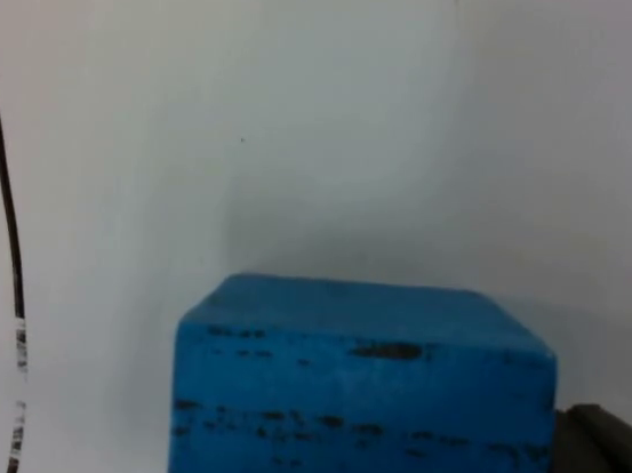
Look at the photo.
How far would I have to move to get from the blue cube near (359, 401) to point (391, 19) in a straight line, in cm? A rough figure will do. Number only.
8
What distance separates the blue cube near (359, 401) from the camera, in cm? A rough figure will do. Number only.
9
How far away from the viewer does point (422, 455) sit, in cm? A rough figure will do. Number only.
9
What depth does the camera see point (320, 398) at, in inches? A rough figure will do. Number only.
4
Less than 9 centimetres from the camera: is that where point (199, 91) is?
No.
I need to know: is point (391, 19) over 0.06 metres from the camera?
Yes.
